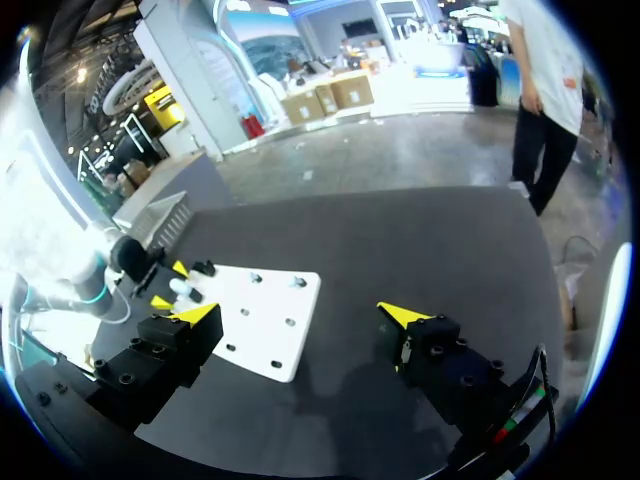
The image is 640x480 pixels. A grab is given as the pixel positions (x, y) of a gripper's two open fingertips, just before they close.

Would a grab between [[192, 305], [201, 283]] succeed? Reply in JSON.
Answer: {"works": false, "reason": "misses"}

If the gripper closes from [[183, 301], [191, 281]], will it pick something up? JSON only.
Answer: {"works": true}

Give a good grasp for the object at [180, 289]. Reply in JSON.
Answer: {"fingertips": [[182, 302], [191, 281]]}

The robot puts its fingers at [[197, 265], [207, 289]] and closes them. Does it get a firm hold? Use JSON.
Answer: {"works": false, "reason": "slips"}

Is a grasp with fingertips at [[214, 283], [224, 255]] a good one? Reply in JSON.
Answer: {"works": false, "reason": "slips"}

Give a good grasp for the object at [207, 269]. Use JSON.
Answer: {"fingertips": [[200, 284], [210, 257]]}

